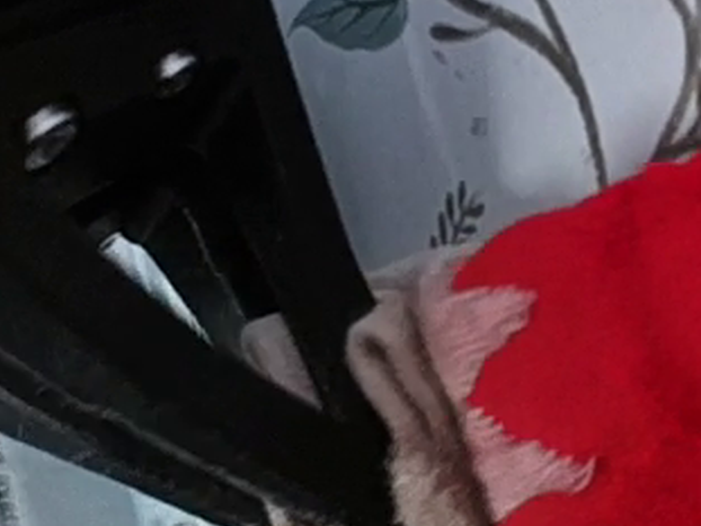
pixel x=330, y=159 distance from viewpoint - 0.126 meters
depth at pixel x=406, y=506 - 0.084 meters
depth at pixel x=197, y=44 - 0.091 meters
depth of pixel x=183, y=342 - 0.074 meters
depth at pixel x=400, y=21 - 0.108 meters
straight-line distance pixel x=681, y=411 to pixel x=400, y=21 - 0.069 meters
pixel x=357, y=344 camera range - 0.092 meters
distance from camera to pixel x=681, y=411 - 0.065 meters
